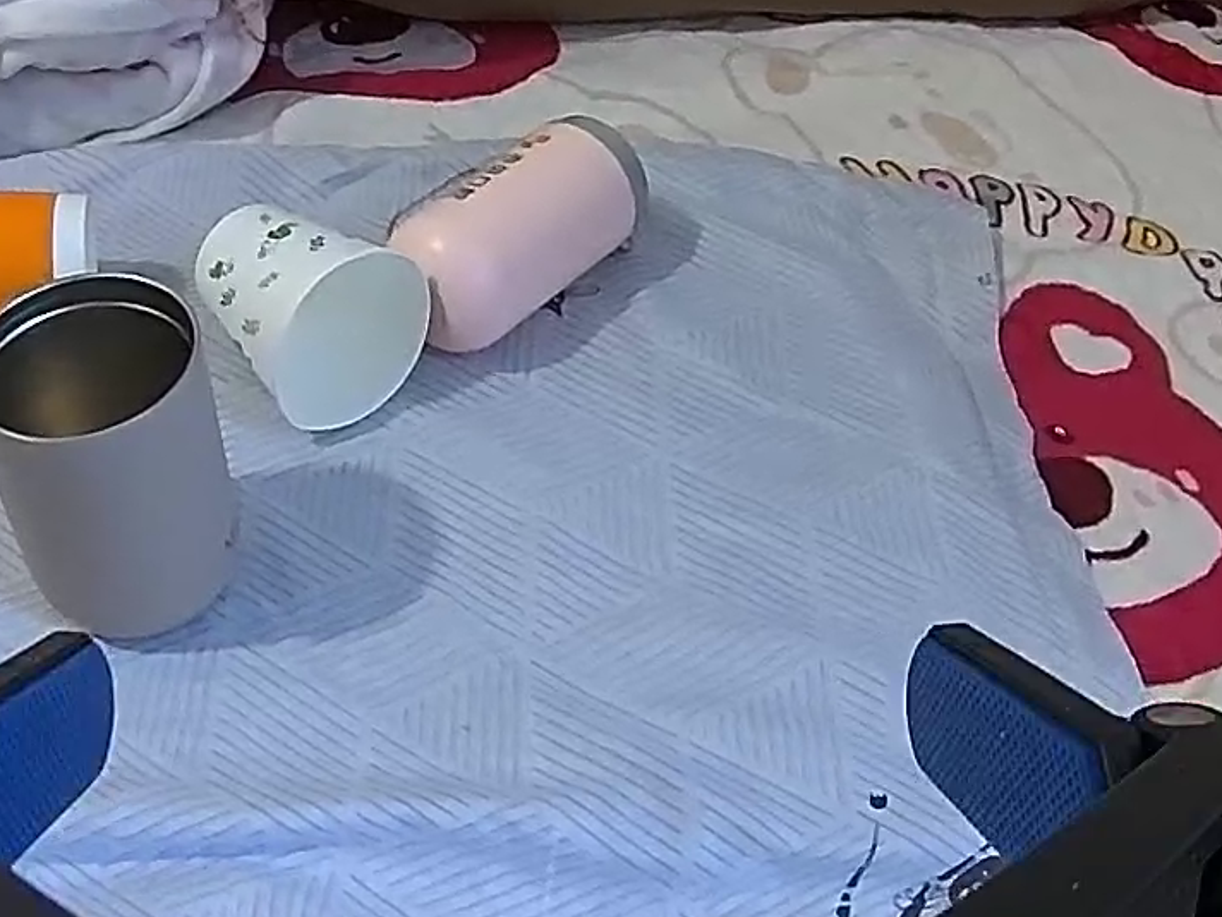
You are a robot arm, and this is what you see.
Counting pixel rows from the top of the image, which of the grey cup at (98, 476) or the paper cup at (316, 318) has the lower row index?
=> the paper cup
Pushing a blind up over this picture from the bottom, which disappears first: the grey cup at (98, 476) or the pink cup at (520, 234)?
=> the grey cup
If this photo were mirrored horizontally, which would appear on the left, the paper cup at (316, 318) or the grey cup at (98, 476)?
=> the paper cup
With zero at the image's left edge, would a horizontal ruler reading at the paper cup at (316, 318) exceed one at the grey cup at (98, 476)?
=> yes
